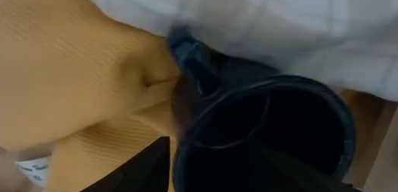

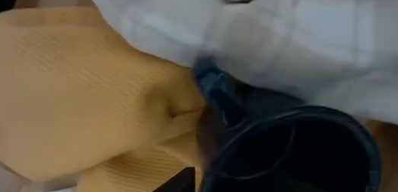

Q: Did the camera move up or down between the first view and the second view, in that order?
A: up
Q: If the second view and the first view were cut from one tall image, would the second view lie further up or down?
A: up
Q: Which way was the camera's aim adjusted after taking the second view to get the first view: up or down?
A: down
